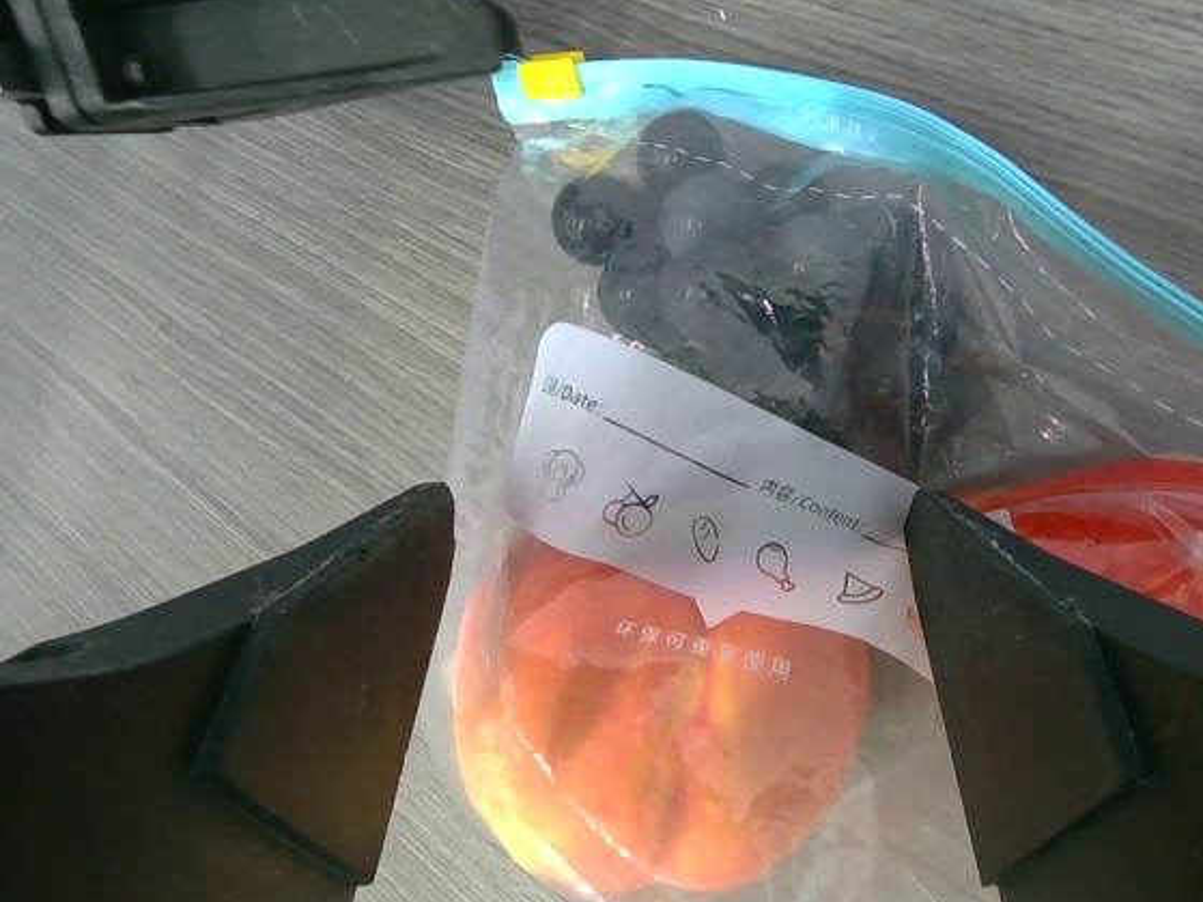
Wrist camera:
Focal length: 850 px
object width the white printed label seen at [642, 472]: 3.2cm
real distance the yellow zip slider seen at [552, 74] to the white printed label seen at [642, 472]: 9.9cm
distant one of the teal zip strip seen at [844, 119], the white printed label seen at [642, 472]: the teal zip strip
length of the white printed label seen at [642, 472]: 7.2cm
